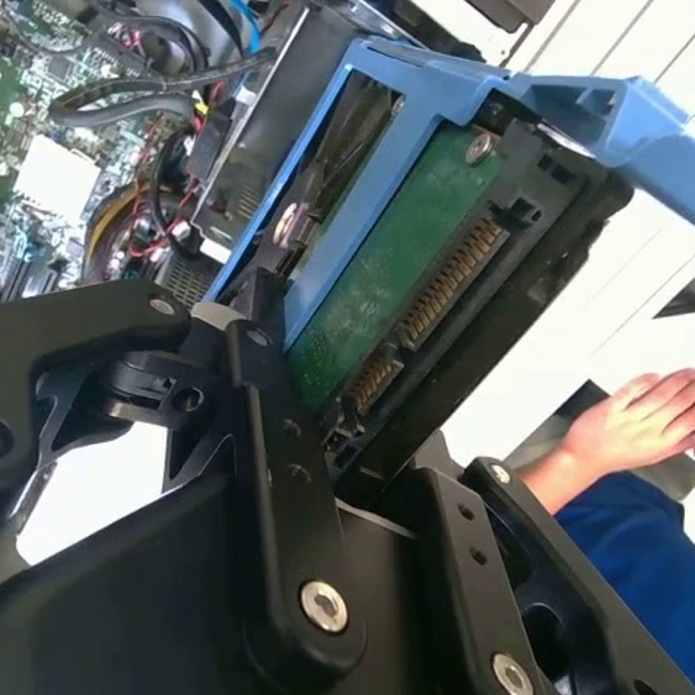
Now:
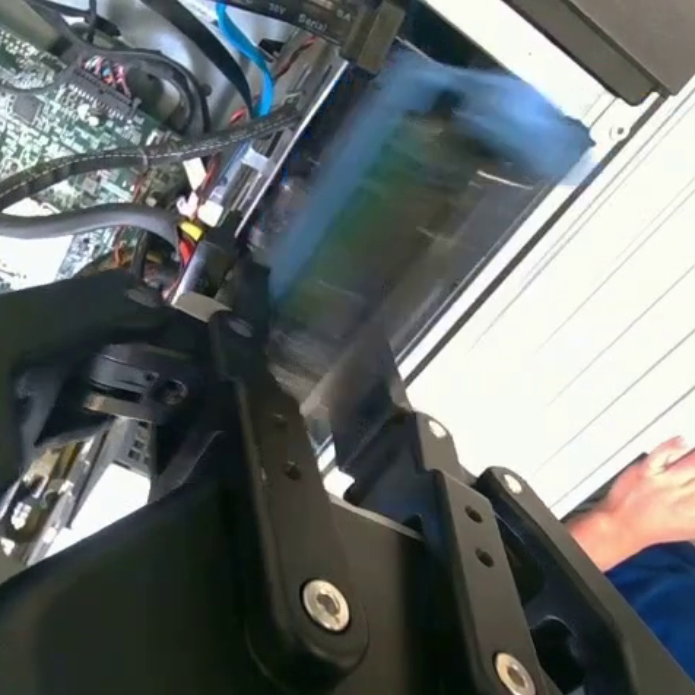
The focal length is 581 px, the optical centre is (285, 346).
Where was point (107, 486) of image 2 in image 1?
hidden
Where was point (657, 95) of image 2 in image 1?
[526, 25]
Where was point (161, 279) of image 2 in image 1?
[171, 207]
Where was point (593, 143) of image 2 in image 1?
[485, 62]
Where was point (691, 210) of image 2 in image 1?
hidden
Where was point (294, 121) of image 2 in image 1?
[274, 59]
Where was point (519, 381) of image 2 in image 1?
hidden
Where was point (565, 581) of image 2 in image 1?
on the gripper
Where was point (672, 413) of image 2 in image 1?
[615, 337]
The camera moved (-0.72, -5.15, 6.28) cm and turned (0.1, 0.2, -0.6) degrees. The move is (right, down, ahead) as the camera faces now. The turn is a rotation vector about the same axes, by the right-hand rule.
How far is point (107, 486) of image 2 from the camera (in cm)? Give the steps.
In image 1: hidden, so can't triangulate
Depth by eye: about 22.6 cm
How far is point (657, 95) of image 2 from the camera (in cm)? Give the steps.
In image 1: (526, 25)
Lens distortion: small
Without the rotation = (526, 25) rotated by (-0.1, -0.2, 0.6) degrees = (527, 29)
Shift in x = 527 - 657 = -130 px
Pixels from centre = 527 - 285 = 242 px
Depth = (focal length * move right - pixels from centre * move ahead) / shift = (581 * (-0.72) - 242 * 6.28) / (-130) = (-418.32 - 1519.76) / (-130) = -1938.08 / (-130) = 14.9 cm
